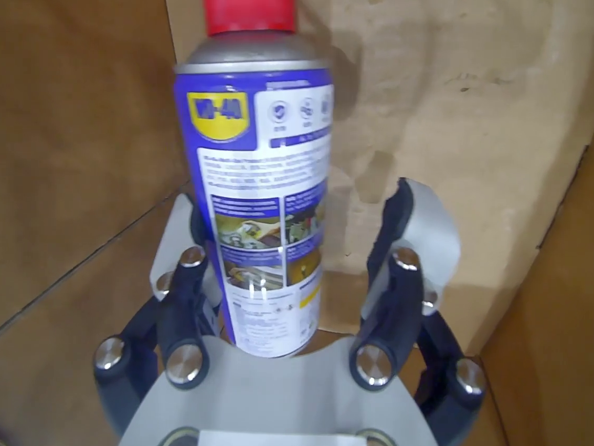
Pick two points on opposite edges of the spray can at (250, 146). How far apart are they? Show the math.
Physical size: about 5.2 cm
Endpoints: (187, 159), (330, 130)
Size in the image = sqrt((330 - 187)^2 + (159 - 130)^2) = 146 px
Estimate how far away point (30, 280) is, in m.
0.079
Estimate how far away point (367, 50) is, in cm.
11.6
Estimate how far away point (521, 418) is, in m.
0.133
